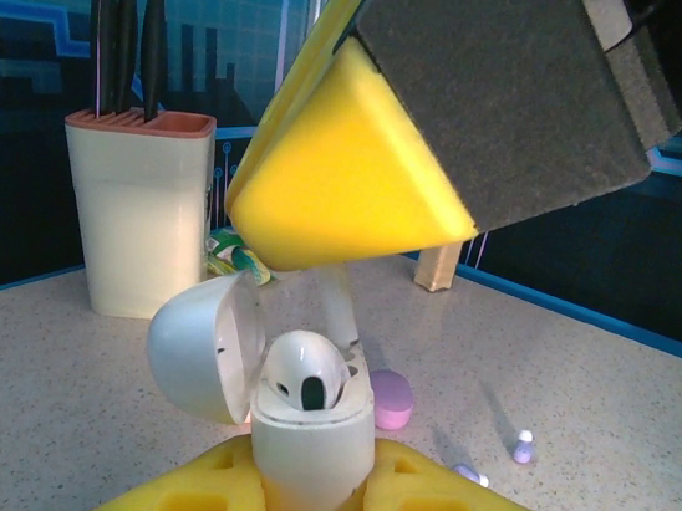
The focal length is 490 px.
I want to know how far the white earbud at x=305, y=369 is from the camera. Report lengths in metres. 0.08 m
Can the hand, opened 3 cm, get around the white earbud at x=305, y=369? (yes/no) yes
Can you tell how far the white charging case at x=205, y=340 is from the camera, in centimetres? 9 cm
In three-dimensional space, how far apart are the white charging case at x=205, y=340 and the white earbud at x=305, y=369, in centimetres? 2 cm
